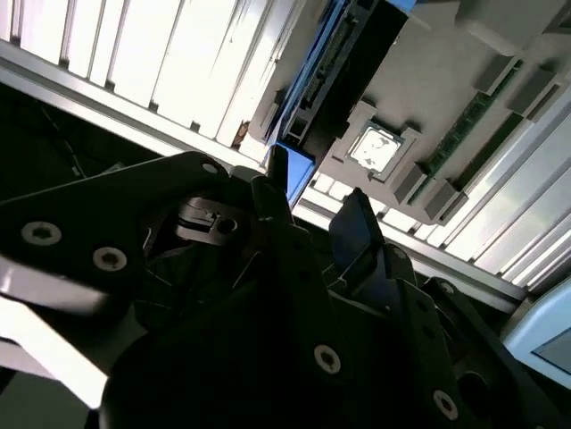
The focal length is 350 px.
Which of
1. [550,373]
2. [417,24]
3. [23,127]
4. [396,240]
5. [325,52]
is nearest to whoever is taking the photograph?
[325,52]

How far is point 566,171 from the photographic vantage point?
0.326 m

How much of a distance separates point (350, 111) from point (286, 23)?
0.542 feet

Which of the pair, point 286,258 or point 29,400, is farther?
point 29,400

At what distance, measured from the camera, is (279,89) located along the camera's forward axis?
0.298 m

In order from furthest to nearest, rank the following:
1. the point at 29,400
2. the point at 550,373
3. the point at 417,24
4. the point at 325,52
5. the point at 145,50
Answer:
1. the point at 29,400
2. the point at 550,373
3. the point at 145,50
4. the point at 417,24
5. the point at 325,52

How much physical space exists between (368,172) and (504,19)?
188mm

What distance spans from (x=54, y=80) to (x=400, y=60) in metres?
0.293

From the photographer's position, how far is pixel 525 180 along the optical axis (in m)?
0.332

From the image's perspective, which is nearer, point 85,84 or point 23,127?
point 85,84

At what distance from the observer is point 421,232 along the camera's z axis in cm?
36.7

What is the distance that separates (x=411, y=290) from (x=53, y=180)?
149.2cm

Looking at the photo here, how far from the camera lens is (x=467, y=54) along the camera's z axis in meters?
0.275

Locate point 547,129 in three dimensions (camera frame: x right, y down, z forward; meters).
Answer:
(0.232, -0.074, 0.308)

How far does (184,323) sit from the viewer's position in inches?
2.69

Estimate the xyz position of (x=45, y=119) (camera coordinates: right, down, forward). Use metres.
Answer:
(-0.805, -0.315, 1.179)

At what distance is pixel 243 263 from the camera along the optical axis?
103 millimetres

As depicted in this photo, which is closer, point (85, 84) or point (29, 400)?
point (85, 84)

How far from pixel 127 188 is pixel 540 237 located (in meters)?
0.411

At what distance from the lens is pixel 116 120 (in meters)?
0.320

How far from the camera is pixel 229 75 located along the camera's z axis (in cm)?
29.8

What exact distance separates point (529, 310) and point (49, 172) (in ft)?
4.786

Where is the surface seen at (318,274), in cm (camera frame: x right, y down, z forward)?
(0.8, 1.5, 8.5)
